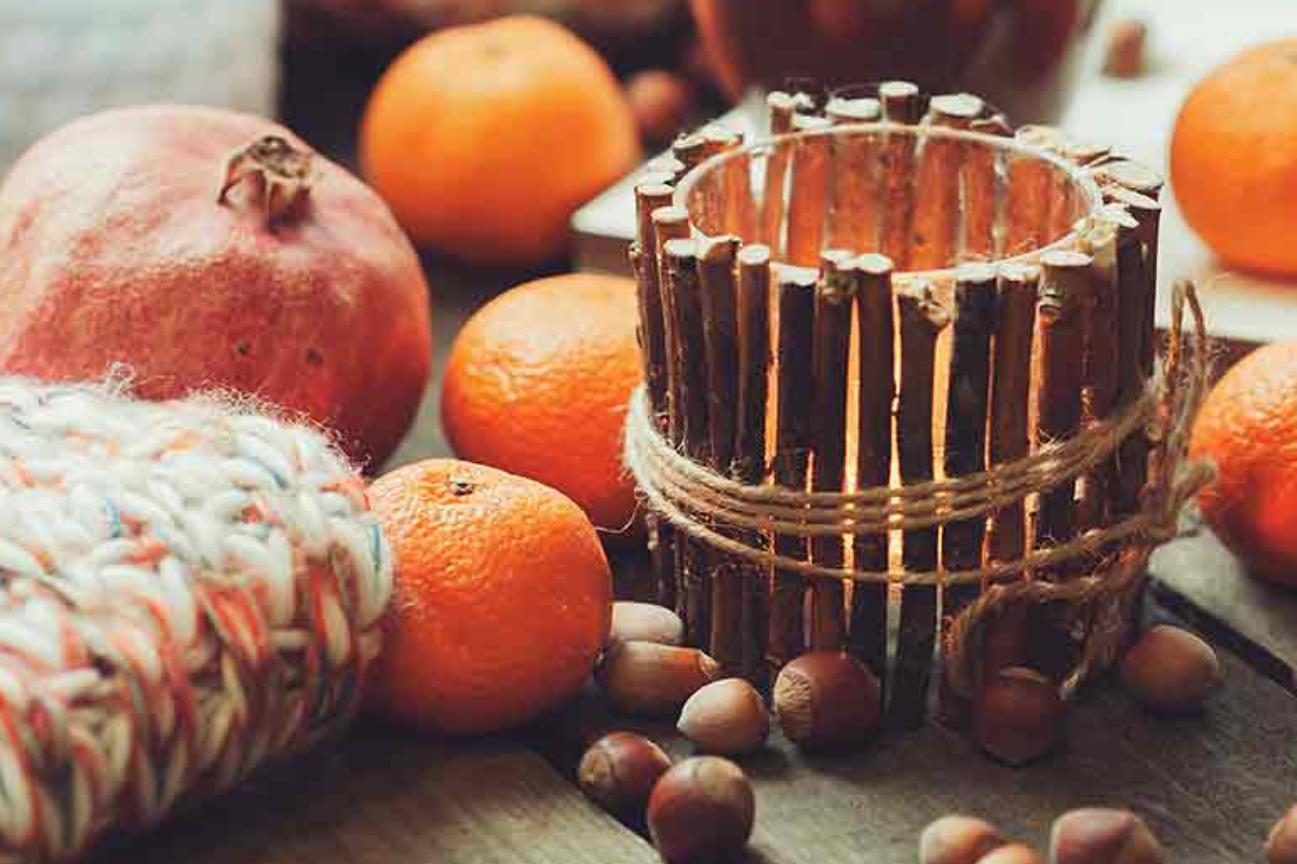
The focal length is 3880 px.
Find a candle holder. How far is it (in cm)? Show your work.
Location: (907, 393)
Edges: (807, 95), (993, 670)
Size in the image = sqrt((993 - 807)^2 + (670 - 95)^2) = 604 px
Real size: about 11.2 cm
Depth = focal length * real size / size in the image = 3880 * 11.2 / 604 = 71.9 cm
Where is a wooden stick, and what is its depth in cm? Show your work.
Location: (966, 450)
Edges: (954, 721), (974, 264)
Size in the image = sqrt((974 - 954)^2 + (721 - 264)^2) = 457 px
Real size: about 8.3 cm
Depth = focal length * real size / size in the image = 3880 * 8.3 / 457 = 70.5 cm
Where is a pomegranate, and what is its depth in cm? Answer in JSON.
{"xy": [202, 273], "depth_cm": 75.7}
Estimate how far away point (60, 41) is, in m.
0.899
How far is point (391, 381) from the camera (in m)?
0.779
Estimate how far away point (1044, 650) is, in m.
0.731
